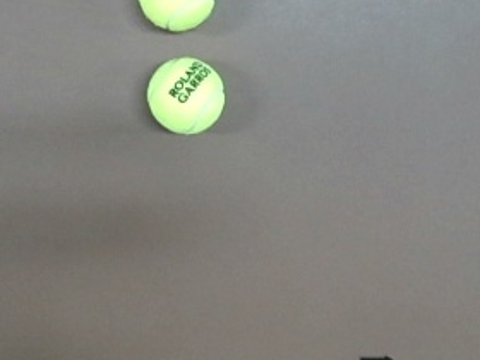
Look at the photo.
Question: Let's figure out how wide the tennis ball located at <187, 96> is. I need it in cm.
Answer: 6.6 centimetres

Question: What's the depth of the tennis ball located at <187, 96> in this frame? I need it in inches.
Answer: 22.5 inches

